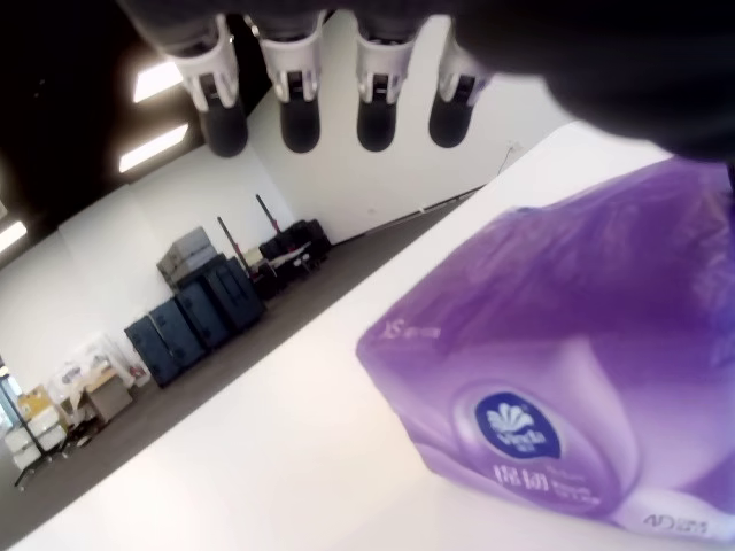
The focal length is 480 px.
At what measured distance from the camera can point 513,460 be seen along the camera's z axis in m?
0.132

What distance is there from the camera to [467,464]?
155 millimetres

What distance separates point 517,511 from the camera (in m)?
0.147

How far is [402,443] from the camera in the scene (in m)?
0.232

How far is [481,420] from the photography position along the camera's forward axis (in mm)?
131

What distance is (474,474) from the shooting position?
157 millimetres

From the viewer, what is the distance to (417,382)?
14.5 cm

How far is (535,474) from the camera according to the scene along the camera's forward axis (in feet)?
0.420

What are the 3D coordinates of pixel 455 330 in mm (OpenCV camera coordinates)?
(24, 14, 126)

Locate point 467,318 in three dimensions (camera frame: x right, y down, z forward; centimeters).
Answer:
(2.7, 1.1, 12.5)
